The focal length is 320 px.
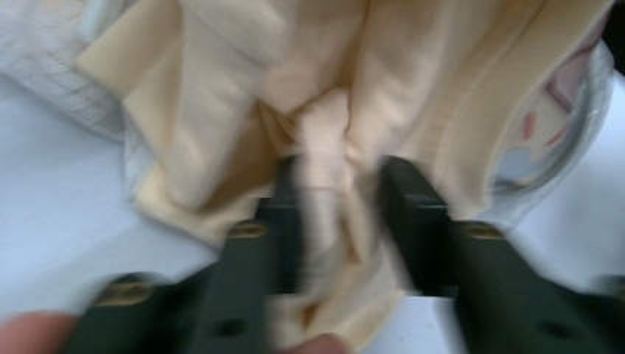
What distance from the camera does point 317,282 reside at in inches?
3.55

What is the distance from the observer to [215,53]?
84mm

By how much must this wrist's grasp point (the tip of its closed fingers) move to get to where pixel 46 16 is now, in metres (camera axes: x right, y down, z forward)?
(-0.110, -0.062, 0.008)

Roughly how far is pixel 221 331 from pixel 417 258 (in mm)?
50

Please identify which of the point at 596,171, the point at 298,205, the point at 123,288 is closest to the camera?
the point at 123,288

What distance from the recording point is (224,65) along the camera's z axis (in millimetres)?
85

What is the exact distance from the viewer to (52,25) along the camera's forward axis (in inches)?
4.70

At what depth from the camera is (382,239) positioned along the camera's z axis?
9.6 centimetres

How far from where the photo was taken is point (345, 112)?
0.11m

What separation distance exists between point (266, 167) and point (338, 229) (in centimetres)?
3.7

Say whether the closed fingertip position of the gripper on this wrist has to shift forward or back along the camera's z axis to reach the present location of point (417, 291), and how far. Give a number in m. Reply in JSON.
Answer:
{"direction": "back", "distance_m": 0.029}

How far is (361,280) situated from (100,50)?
107 mm

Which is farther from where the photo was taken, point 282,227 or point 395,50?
point 395,50

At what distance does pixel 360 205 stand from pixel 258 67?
1.97 inches

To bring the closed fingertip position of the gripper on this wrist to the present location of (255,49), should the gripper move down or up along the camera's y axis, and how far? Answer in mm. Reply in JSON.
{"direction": "up", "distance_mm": 34}

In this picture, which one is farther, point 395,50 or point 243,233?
point 395,50

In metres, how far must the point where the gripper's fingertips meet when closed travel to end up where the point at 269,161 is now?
0.03

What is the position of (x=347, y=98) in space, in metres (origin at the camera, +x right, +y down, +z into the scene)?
(0.012, -0.027, 0.110)

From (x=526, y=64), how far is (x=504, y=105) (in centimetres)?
1.3

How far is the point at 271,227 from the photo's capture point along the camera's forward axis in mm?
77

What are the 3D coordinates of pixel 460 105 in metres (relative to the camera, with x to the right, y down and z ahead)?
(0.048, -0.023, 0.103)

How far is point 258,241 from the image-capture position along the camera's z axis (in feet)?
0.23

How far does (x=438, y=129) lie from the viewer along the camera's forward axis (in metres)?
0.11

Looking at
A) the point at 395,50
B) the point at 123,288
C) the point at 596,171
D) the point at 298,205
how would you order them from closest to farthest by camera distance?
the point at 123,288
the point at 298,205
the point at 395,50
the point at 596,171

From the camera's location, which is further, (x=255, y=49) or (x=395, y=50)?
(x=395, y=50)

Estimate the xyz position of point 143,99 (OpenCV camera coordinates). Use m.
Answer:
(-0.053, -0.024, 0.100)

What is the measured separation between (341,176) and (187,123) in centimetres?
4.8
